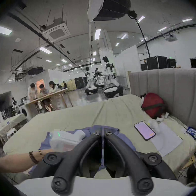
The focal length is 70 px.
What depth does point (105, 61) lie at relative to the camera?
2426mm

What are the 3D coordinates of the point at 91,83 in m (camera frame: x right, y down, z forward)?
(-0.397, -0.869, 4.251)

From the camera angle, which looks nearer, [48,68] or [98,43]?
[98,43]

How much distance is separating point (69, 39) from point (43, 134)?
7.387 meters

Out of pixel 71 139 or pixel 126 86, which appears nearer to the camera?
pixel 71 139

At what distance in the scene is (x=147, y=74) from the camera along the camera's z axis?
58.0 centimetres

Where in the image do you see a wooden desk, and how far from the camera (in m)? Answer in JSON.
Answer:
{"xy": [52, 95], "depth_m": 1.855}

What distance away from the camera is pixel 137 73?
30.61 inches

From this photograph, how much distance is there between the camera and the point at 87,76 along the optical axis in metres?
3.838

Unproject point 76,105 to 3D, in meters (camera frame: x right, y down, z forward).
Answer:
(-0.905, 0.301, 2.899)

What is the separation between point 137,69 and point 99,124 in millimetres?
2546

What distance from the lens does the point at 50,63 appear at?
636.2 centimetres

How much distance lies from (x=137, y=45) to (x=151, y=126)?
9083 mm

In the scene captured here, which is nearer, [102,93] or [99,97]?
[99,97]

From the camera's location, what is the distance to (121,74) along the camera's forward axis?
3.489 m

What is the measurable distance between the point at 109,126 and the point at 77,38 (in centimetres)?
741.7

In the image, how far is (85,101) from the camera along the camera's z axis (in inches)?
118.33

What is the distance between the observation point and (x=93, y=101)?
2.798m
